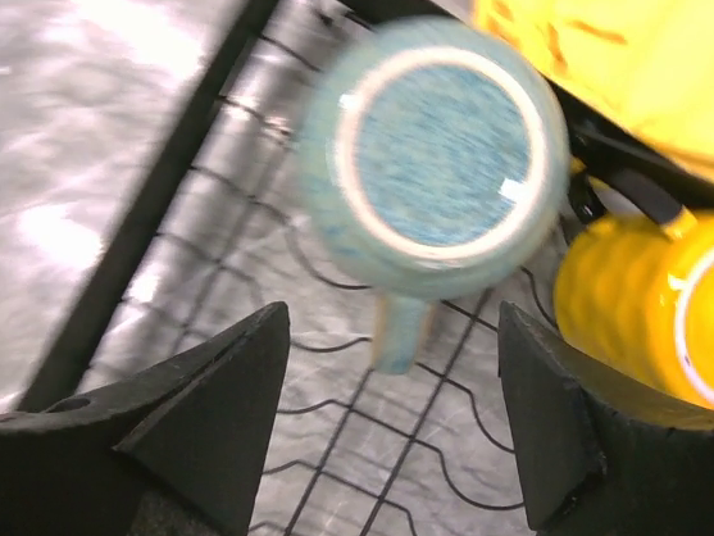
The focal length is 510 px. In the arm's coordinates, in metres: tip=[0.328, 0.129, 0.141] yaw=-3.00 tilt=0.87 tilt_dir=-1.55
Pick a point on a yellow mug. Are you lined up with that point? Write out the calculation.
Yellow mug: pixel (676, 296)
Where the gripper would land, going straight down: (380, 300)
Error right in the image ≈ 0.109 m
Error up in the image ≈ 0.002 m
Image right, in the arm's axes = (cos(yaw), sin(yaw)) = (cos(-3.00), sin(-3.00)) = (-0.990, -0.141)
Image up, in the arm's axes = (-sin(yaw), cos(yaw)) = (0.141, -0.990)
Move = error right * image right + error up * image up = 0.109 * (-0.990, -0.141) + 0.002 * (0.141, -0.990) = (-0.108, -0.017) m
Goal = tip + move = (0.328, 0.129) + (-0.108, -0.017) = (0.220, 0.112) m
Distance to move = sqrt((-0.108)^2 + (-0.017)^2) = 0.109 m
Lined up (within 0.02 m)? 0.109 >= 0.02, so no
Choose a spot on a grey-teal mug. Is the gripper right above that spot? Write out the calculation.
Grey-teal mug: pixel (433, 149)
Where the gripper would land, going straight down: (380, 300)
Error right in the image ≈ 0.017 m
Error up in the image ≈ 0.053 m
Image right, in the arm's axes = (cos(yaw), sin(yaw)) = (cos(-3.00), sin(-3.00)) = (-0.990, -0.141)
Image up, in the arm's axes = (-sin(yaw), cos(yaw)) = (0.141, -0.990)
Move = error right * image right + error up * image up = 0.017 * (-0.990, -0.141) + 0.053 * (0.141, -0.990) = (-0.009, -0.055) m
Goal = tip + move = (0.328, 0.129) + (-0.009, -0.055) = (0.319, 0.074) m
Distance to move = sqrt((-0.009)^2 + (-0.055)^2) = 0.056 m
Lined up (within 0.02 m)? 0.056 >= 0.02, so no
